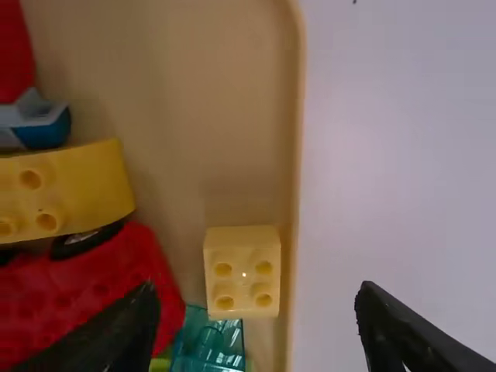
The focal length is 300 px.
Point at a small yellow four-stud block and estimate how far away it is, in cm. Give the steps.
Pixel: (242, 272)
Edges: (241, 226), (244, 317)
Span in pixels = √((244 - 241)² + (317 - 226)²) = 91 px
True span ≈ 4.1 cm
Distance = focal length × true span / span in pixels = 300 × 4.1 / 91 = 13.5 cm
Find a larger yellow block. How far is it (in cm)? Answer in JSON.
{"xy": [61, 191], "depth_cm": 10.7}
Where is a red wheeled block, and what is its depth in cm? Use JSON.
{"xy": [86, 294], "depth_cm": 11.5}
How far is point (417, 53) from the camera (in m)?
0.121
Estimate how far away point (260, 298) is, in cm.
13.5
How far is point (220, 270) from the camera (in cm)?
12.9
